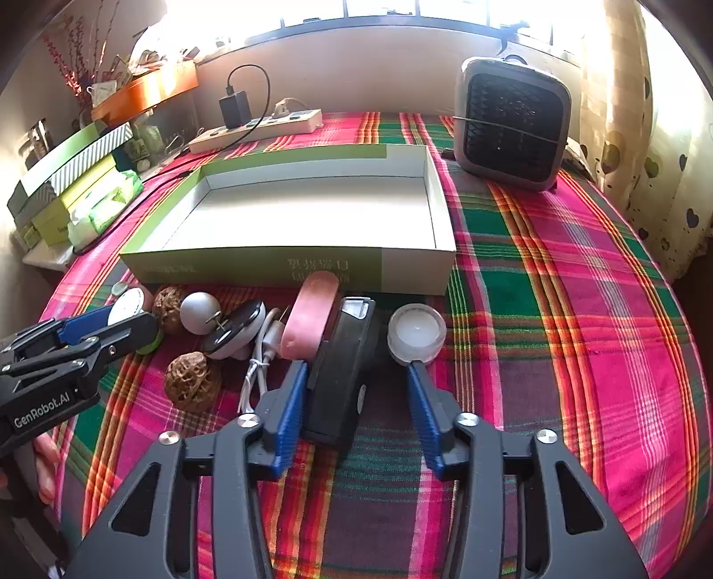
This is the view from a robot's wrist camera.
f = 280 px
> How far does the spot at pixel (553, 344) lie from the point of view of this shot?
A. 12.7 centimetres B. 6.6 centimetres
A
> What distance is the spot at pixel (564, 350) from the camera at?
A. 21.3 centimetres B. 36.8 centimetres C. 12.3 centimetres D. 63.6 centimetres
C
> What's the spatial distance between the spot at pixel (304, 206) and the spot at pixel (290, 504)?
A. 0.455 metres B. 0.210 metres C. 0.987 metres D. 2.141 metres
B
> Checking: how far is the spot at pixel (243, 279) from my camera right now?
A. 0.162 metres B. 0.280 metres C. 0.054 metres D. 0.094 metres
A
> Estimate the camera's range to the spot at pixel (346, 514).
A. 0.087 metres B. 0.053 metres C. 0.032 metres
A
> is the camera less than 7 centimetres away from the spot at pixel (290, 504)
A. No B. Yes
A
